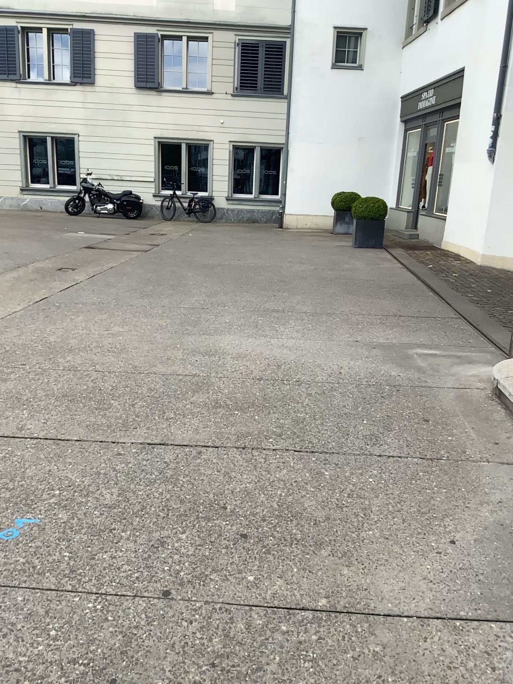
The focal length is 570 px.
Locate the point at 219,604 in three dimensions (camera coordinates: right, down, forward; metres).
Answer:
(-0.12, 0.91, 1.93)

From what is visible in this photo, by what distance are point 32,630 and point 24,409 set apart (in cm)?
187

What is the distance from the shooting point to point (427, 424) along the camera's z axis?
3385 millimetres

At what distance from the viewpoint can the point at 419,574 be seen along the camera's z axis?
2.09 metres

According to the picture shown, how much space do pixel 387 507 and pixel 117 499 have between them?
1188 mm

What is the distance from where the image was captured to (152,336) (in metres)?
4.88

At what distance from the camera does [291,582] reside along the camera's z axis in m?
2.04

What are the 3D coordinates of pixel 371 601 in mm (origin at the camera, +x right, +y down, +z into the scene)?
(397, 913, 1952)

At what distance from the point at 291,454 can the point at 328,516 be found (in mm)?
578

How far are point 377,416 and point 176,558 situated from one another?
1.73 meters

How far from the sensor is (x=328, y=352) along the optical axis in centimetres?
464

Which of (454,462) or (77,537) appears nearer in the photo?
(77,537)

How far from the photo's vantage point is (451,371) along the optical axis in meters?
4.28

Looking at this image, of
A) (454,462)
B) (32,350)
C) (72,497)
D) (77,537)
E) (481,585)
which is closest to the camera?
(481,585)

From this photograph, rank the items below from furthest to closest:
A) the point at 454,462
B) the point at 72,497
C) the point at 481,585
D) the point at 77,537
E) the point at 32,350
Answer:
1. the point at 32,350
2. the point at 454,462
3. the point at 72,497
4. the point at 77,537
5. the point at 481,585

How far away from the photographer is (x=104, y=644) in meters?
1.75

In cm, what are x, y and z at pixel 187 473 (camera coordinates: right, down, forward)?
(-33, 67, 277)

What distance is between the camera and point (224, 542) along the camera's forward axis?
2250 mm

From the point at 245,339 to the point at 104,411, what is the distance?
175cm

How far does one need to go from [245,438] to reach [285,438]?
0.73ft

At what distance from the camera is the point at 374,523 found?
2.39m

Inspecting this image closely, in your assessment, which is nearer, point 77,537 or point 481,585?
point 481,585

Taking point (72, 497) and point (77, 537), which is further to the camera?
point (72, 497)
